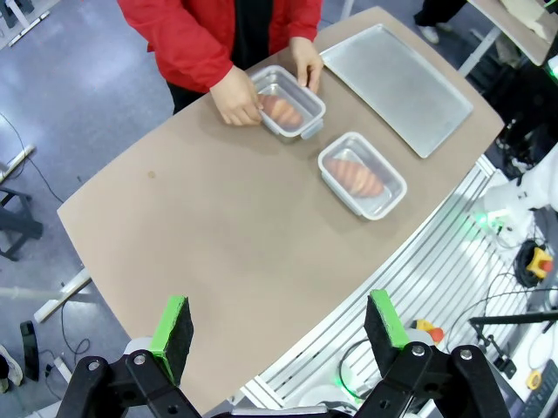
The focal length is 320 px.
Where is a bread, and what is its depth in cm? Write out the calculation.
Pixel: (351, 174)
Edges: (338, 159), (375, 196)
Size in the image = √((375 - 338)² + (196 - 159)²) = 52 px
Actual size ≈ 12.1 cm
Distance = focal length × actual size / size in the image = 320 × 12.1 / 52 = 74.5 cm
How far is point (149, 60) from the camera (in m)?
1.821
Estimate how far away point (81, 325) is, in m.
1.370
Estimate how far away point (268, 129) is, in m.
0.742
